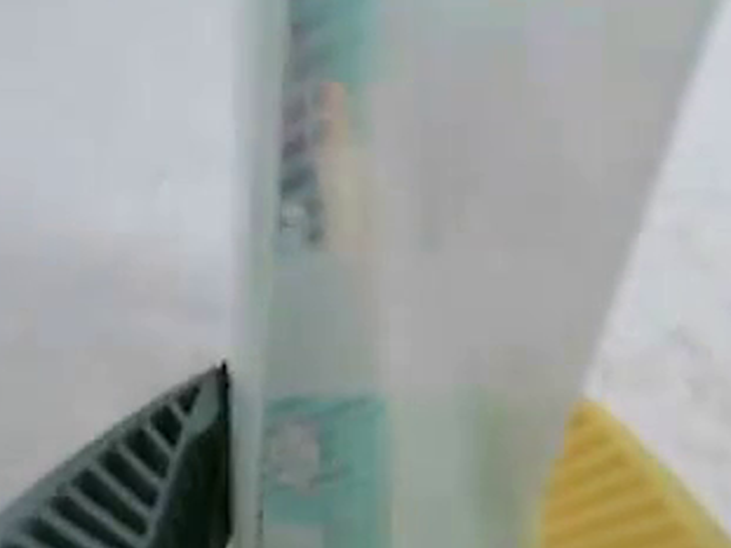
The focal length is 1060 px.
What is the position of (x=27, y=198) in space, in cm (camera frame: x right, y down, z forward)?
(-10.4, -2.3, 32.0)

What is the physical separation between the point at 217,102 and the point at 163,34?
0.142 feet

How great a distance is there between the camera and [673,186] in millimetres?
331

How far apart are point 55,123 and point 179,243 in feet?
0.227

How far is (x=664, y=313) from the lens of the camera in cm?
29.9

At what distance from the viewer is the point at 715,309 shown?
0.987ft

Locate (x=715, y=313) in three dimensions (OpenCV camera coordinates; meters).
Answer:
(0.096, 0.011, 0.300)

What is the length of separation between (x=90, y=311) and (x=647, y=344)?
0.500 ft

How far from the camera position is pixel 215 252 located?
309 mm

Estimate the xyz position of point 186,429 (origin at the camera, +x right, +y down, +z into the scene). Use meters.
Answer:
(-0.016, 0.014, 0.094)

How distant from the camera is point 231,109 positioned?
347 millimetres

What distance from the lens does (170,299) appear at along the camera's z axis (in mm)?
297

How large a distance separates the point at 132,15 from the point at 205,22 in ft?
0.090

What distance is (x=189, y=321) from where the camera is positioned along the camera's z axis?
0.962 ft

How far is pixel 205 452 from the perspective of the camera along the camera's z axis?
0.309ft

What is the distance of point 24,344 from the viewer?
28.7 cm
